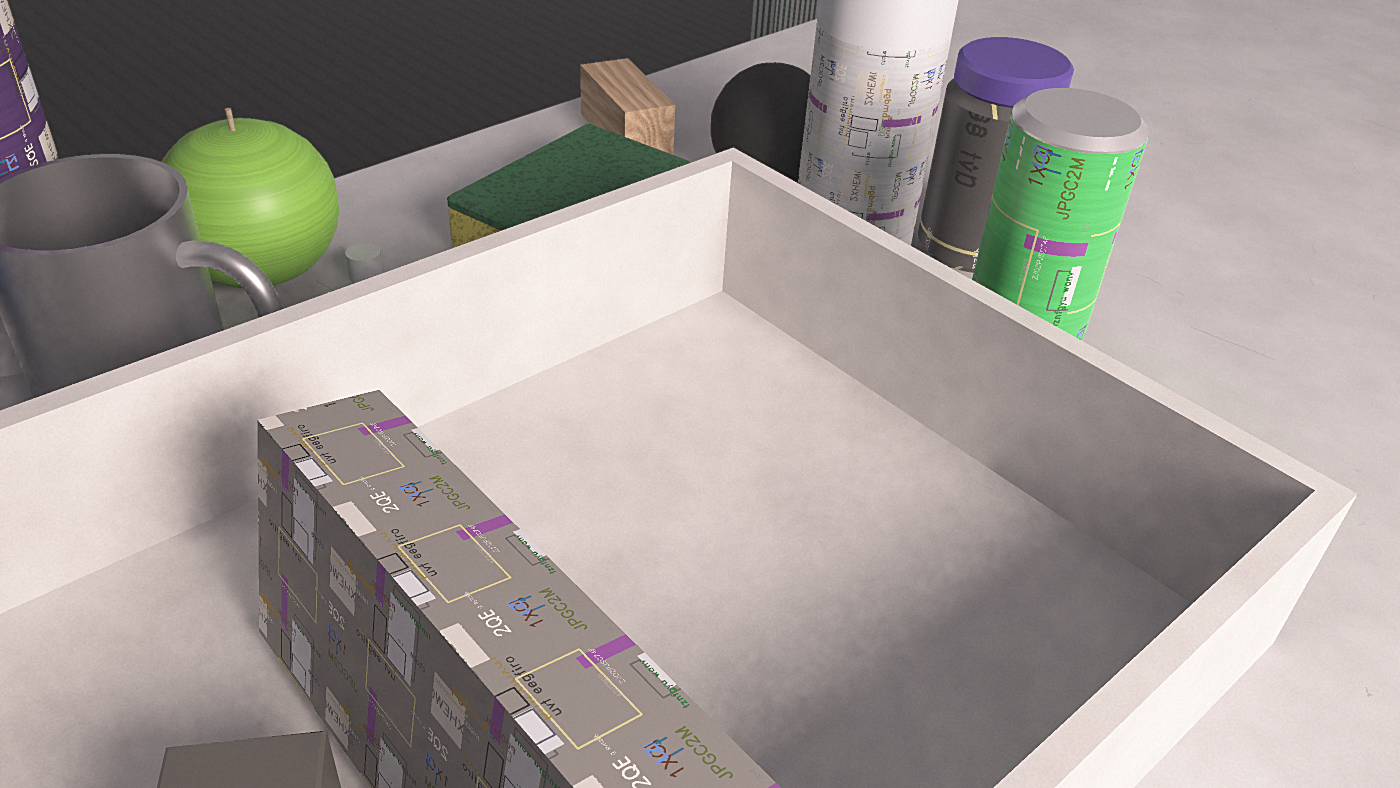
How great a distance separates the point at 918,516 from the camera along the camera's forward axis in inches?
17.88

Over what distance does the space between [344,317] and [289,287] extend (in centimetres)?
15.3

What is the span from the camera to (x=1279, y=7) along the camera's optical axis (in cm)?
96.1

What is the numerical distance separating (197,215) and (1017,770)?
41.6cm

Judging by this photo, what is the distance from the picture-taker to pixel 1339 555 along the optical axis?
1.488 ft

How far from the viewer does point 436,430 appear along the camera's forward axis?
479mm

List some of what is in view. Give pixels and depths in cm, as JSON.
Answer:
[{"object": "block", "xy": [627, 103], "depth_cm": 67.0}, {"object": "ball", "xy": [764, 115], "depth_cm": 61.5}]

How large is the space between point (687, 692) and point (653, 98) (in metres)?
0.404

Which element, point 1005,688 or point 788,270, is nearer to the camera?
point 1005,688

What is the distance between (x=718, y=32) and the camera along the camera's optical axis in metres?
3.027

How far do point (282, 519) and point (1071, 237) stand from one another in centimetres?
31.2

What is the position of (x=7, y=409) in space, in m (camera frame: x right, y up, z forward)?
(-0.223, -0.005, 0.367)

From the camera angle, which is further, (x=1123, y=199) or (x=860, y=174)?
(x=860, y=174)

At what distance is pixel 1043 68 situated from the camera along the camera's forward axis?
0.547 m

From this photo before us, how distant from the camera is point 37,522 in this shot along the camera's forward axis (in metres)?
0.385

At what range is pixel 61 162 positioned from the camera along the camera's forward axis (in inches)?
18.14

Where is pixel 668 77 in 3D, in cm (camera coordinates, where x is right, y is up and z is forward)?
(-2.2, 21.7, 78.3)

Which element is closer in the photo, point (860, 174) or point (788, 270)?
point (788, 270)
